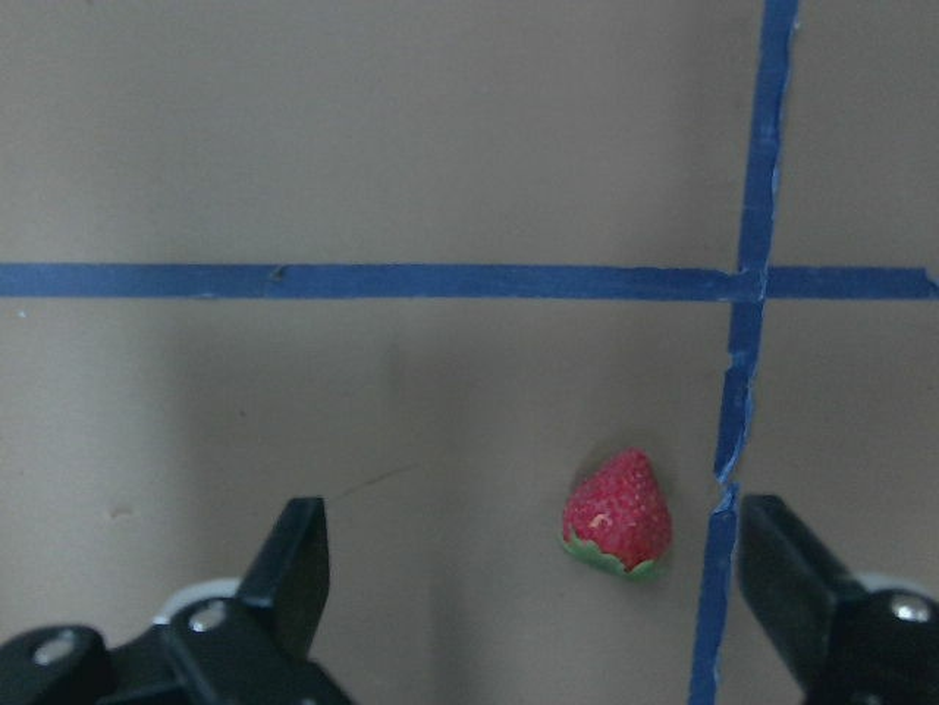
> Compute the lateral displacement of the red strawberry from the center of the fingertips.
Right 2.6 centimetres
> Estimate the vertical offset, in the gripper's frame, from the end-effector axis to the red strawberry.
Down 1.5 centimetres
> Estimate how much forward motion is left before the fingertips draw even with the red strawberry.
3.0 centimetres
